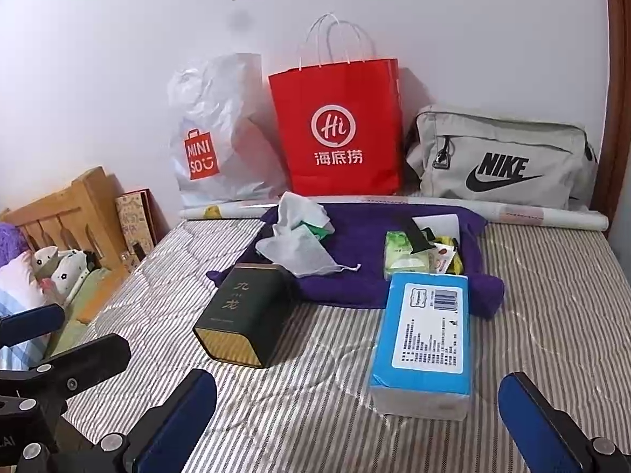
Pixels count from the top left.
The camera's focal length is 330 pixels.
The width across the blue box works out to 3.4 inches.
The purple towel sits 22.4 inches from the camera.
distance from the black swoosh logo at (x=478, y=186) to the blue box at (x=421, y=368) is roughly 15.5 inches
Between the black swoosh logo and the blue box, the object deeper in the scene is the black swoosh logo.
